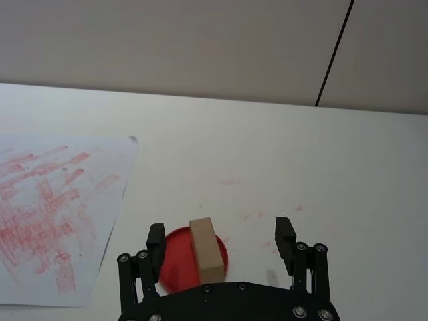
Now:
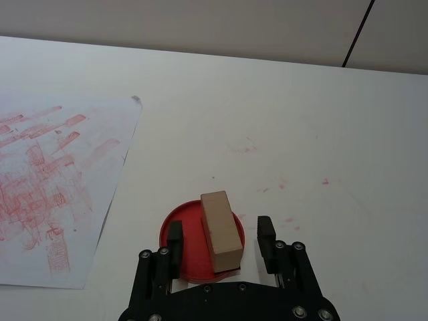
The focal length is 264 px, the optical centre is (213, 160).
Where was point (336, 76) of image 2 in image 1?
[308, 115]
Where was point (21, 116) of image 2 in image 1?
[32, 155]
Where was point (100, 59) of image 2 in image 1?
[102, 103]
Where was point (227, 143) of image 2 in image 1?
[214, 176]
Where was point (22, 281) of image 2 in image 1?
[33, 301]
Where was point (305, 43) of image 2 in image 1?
[281, 87]
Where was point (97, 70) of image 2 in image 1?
[99, 113]
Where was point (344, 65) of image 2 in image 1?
[316, 105]
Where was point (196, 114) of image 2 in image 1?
[186, 151]
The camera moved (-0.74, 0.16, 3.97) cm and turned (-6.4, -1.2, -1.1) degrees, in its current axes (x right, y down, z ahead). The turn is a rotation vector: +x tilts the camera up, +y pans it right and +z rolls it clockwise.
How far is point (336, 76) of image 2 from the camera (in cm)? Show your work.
In image 1: (308, 115)
Lens distortion: small
Without the rotation = (308, 115) rotated by (6.4, 1.2, 1.1) degrees = (318, 85)
Parallax in x = 318 − 336 = -18 px
Pixels from centre = 318 − 213 = 105 px
Depth = (focal length × move right − pixels from centre × move ahead) ÷ parallax = (264 × (-0.74) − 105 × 3.97) ÷ (-18) = (-195.36 − 416.85) ÷ (-18) = -612.21 ÷ (-18) = 34.0 cm
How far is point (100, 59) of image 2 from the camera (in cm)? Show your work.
In image 1: (102, 103)
Lens distortion: small
Without the rotation = (102, 103) rotated by (6.4, 1.2, 1.1) degrees = (107, 70)
Parallax in y = 70 − 59 = 11 px
Pixels from centre = 70 − 160 = -90 px
Depth = (focal length × move down − pixels from centre × move ahead) ÷ parallax = (264 × 0.16 − (-90) × 3.97) ÷ 11 = (42.24 − (-357.3)) ÷ 11 = 399.54 ÷ 11 = 36.3 cm
